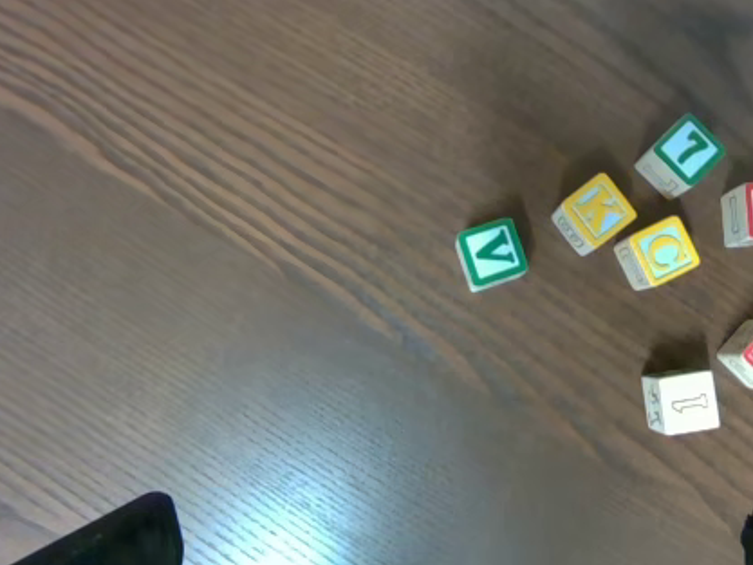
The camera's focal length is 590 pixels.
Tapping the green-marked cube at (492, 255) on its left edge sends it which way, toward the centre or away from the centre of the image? Away from the centre
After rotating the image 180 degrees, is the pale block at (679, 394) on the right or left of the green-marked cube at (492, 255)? Left
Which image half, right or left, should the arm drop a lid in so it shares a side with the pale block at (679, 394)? Right
